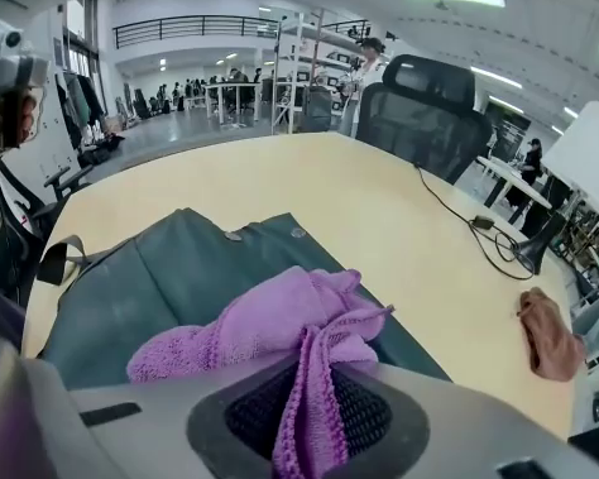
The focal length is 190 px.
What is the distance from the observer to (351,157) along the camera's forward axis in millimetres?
552

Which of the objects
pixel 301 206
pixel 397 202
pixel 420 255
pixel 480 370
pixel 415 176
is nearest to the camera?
pixel 480 370

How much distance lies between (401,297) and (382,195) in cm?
25.1

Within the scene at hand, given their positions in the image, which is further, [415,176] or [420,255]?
[415,176]

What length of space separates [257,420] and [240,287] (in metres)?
0.11

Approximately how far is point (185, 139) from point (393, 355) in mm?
3640

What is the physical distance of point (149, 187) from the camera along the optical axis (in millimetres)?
355

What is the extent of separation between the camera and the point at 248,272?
0.18 meters

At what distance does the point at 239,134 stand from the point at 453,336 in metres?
3.49

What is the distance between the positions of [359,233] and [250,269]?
166 mm

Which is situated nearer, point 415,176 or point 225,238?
point 225,238

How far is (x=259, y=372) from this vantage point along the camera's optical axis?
0.241 ft

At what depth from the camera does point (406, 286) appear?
0.20 metres

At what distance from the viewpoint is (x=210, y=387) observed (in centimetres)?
5.8

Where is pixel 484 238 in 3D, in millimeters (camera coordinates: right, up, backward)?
(391, 15, -304)

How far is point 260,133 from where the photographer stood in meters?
3.02

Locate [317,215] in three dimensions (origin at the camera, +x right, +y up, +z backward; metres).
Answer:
(0.028, 0.038, -0.298)

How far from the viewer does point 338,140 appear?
702 mm

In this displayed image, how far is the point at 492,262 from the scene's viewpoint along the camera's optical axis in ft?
0.81

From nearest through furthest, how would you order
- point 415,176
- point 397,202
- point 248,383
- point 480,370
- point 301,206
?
point 248,383 → point 480,370 → point 301,206 → point 397,202 → point 415,176

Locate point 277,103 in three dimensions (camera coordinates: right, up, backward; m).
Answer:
(-0.387, 2.250, -2.860)

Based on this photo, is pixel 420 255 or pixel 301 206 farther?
pixel 301 206

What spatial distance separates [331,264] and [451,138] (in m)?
0.70
